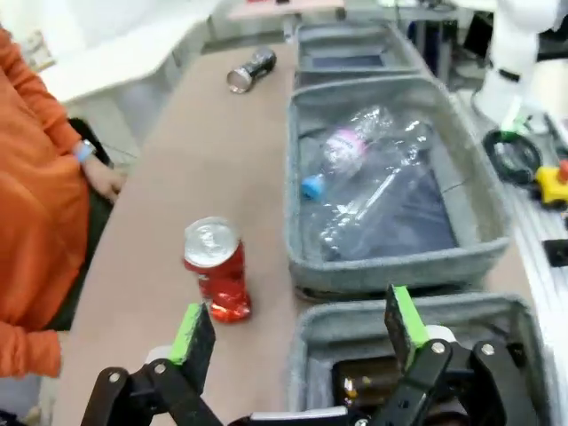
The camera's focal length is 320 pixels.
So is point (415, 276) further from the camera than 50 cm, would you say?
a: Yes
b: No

b: No

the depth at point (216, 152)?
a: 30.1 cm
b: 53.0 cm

b: 53.0 cm

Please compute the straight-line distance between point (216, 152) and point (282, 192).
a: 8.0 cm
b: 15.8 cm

b: 15.8 cm

